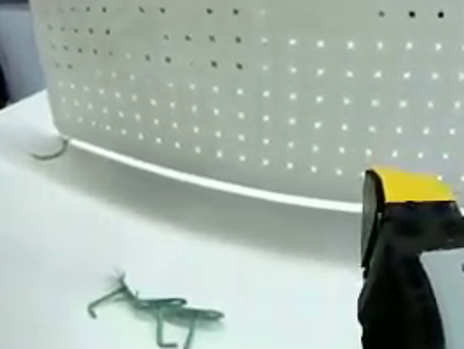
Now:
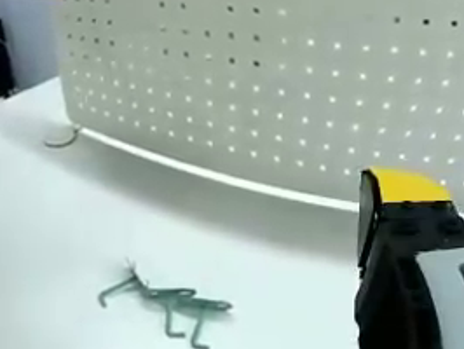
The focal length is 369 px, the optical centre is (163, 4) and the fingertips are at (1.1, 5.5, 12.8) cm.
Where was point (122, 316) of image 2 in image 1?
[113, 327]
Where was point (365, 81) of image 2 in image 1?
[352, 78]
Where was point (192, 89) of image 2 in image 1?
[177, 95]
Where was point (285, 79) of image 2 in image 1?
[269, 80]
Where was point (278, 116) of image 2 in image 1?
[264, 118]
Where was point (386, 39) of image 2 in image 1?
[371, 34]
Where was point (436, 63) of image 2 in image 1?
[425, 56]
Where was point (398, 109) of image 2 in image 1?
[387, 105]
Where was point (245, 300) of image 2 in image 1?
[238, 309]
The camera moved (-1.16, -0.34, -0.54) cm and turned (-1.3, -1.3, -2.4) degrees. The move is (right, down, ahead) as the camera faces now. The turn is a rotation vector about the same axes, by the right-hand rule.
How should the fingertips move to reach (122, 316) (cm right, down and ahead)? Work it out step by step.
In image 1: (113, 327)
Lens distortion: too large to triangulate
Depth by eye: about 21.2 cm
Right of the camera: about -3.2 cm
Down from the camera: about 24.7 cm
Offset = (right, down, depth) - fingertips = (-3.2, 24.7, 21.2) - (1.1, 5.5, 12.8) = (-4.3, 19.2, 8.4) cm
Is that point where the fingertips would close? no
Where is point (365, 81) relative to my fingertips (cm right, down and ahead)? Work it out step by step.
In image 1: (352, 78)
Lens distortion: too large to triangulate
Depth by eye: about 27.9 cm
Right of the camera: about 17.4 cm
Down from the camera: about 6.6 cm
Offset = (right, down, depth) - fingertips = (17.4, 6.6, 27.9) - (1.1, 5.5, 12.8) = (16.3, 1.1, 15.1) cm
Is that point where the fingertips would close? no
